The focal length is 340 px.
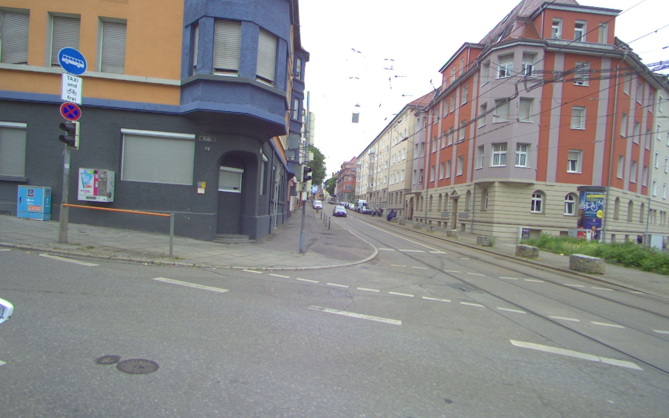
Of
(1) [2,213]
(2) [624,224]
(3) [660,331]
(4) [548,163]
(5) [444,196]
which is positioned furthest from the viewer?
(5) [444,196]

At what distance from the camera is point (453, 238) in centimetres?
2367

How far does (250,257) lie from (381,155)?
63.9m

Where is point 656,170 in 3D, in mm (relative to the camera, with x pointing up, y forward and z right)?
(4592, 34104, 31838)

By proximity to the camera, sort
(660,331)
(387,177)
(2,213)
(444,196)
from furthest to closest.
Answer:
(387,177)
(444,196)
(2,213)
(660,331)

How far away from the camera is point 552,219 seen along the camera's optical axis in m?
27.0

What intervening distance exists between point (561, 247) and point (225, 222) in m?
16.9

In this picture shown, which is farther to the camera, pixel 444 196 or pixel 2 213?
pixel 444 196

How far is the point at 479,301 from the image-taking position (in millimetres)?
7135

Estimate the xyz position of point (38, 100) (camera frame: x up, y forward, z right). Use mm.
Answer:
(3745, 11341, -9800)

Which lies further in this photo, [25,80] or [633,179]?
[633,179]

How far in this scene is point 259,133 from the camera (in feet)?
40.2

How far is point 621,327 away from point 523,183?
22751mm

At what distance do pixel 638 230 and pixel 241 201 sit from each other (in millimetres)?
36046

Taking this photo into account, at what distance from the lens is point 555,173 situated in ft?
87.9

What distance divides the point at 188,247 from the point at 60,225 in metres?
4.39

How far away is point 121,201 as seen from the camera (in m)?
11.7

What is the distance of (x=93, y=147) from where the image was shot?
1163 cm

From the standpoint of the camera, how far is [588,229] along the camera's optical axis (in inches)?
841

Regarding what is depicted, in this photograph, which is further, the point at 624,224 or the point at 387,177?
the point at 387,177

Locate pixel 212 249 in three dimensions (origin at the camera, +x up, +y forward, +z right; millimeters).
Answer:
(-918, 10656, -3834)

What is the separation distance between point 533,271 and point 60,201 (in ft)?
54.1

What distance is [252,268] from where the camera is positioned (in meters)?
8.51
